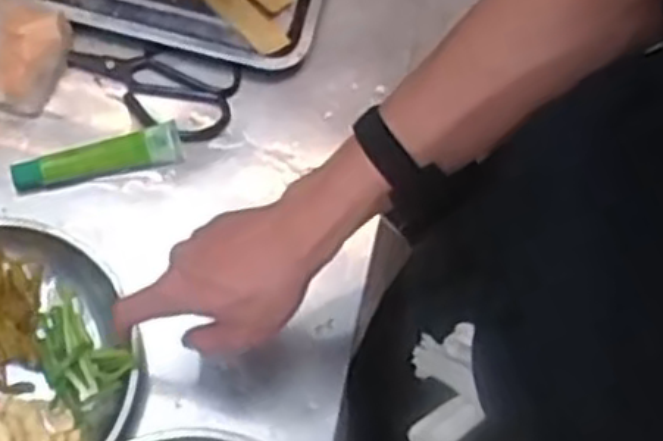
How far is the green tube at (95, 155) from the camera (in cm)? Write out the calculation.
Edges: (12, 182), (179, 140)
Actual size ≈ 15.1 cm
Size in pixels = √((179 − 12)² + (182 − 140)²) = 172 px
Focal length ≈ 970 px
Distance from the camera = focal length × actual size ÷ size in pixels = 970 × 15.1 ÷ 172 = 85.2 cm
